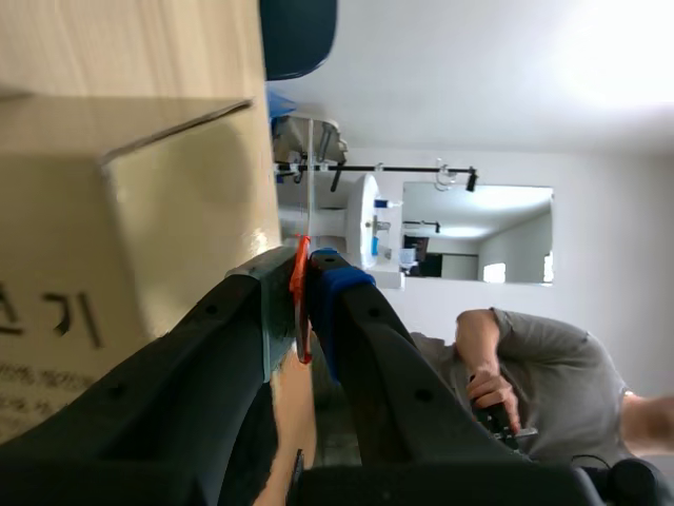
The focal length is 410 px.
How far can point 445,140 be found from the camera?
7.495 feet

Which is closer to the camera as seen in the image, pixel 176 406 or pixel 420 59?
pixel 176 406

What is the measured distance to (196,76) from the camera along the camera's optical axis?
34.9 cm

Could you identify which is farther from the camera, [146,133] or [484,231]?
[484,231]

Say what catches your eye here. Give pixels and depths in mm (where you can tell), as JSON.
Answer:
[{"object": "person", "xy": [537, 358]}, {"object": "thin orange-red handle", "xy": [299, 299], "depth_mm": 112}]

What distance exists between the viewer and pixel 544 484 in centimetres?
4.3

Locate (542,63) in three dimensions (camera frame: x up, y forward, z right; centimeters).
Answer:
(69.7, 152.0, 74.5)

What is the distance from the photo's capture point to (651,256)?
2.169 m

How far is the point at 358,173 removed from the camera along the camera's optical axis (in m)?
2.425

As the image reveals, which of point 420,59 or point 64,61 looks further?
point 420,59

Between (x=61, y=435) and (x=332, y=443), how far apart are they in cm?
104.4

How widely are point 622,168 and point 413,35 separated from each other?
60.08 inches

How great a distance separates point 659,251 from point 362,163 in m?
1.690

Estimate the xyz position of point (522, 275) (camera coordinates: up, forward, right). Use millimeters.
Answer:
(-152, 2459, 1077)

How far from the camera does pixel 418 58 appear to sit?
61.86 inches

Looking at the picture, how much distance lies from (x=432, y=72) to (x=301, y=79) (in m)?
0.565

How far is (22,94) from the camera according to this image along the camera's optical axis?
19.6cm

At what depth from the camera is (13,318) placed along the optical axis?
13.0cm
